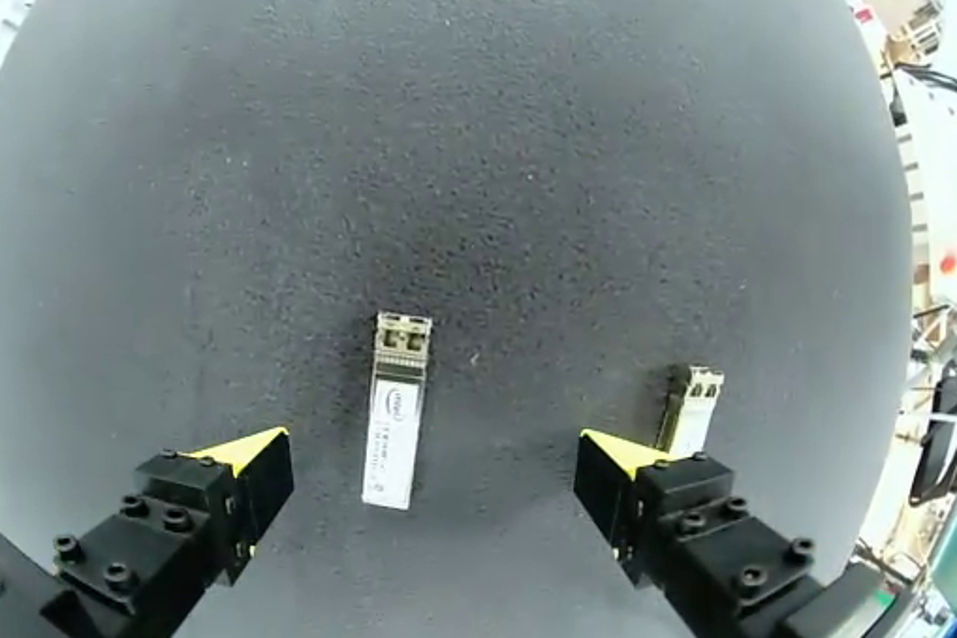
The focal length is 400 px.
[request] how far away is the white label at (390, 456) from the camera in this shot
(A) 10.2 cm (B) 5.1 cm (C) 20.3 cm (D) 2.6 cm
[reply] (A)
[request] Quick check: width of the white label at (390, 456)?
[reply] 1.4 cm
